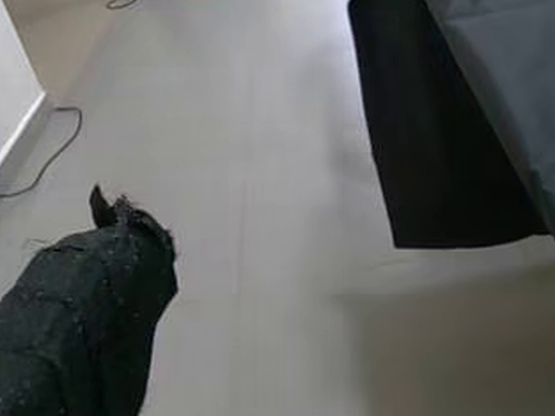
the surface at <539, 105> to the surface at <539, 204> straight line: 7.6 cm.
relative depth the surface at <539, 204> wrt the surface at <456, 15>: -18.6 cm.
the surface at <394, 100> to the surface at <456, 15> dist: 45.7 cm.
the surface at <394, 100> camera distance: 98.0 cm.
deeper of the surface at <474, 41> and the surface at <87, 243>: The surface at <474, 41>.
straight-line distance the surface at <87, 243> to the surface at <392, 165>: 101.1 cm.
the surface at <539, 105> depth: 38.6 cm.
